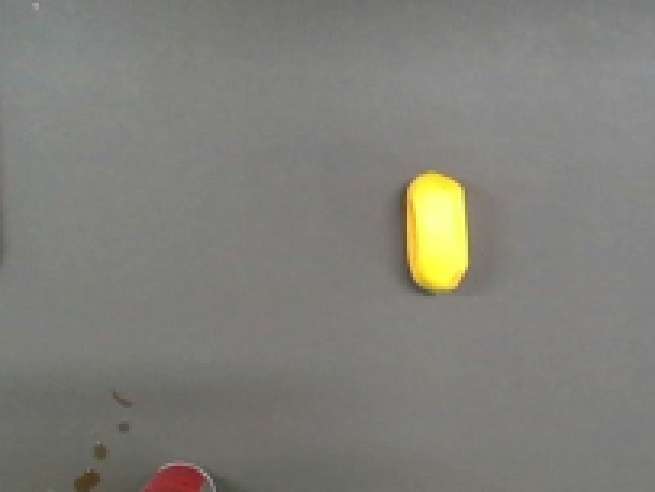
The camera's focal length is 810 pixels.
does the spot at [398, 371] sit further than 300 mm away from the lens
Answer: yes
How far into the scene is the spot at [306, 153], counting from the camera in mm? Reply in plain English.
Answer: From the lens, the spot at [306, 153] is about 591 mm away.
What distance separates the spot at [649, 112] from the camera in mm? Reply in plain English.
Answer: From where the picture was taken, the spot at [649, 112] is about 567 mm away.
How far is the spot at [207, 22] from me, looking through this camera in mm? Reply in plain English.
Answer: From the lens, the spot at [207, 22] is about 586 mm away.
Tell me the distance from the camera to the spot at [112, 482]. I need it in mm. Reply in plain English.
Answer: The scene depth at the spot at [112, 482] is 631 mm.
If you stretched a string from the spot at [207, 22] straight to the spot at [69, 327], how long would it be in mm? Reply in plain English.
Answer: The spot at [207, 22] and the spot at [69, 327] sit about 246 mm from each other.
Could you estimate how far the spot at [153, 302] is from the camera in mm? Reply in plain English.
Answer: The spot at [153, 302] lies at roughly 613 mm from the camera.
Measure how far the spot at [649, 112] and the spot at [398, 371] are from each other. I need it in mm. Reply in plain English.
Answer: The spot at [649, 112] and the spot at [398, 371] are 262 mm apart.
